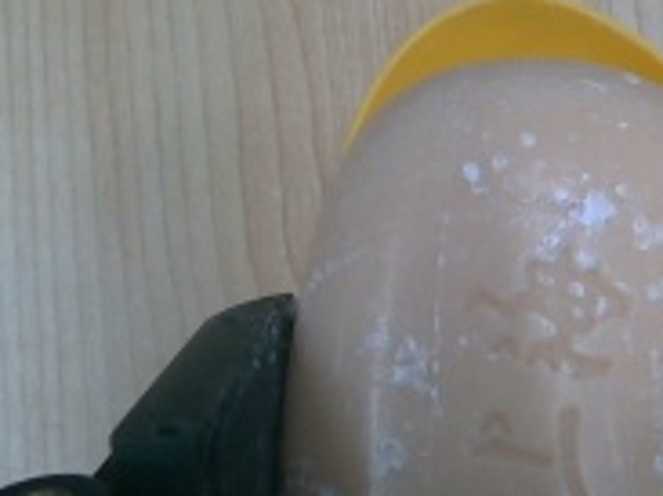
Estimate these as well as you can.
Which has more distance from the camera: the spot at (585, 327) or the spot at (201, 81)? The spot at (201, 81).
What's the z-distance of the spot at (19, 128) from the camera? 210 mm.
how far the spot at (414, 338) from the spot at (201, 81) 150 mm.
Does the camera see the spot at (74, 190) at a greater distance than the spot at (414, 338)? Yes.
